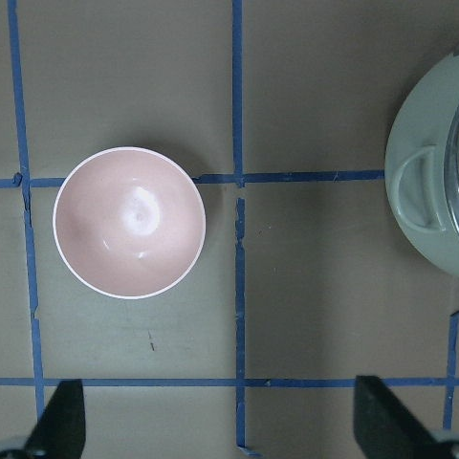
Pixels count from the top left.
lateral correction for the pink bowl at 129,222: left
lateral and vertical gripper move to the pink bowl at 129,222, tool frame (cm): 7.0 to the left, 3.2 up
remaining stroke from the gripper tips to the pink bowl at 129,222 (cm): 33.3
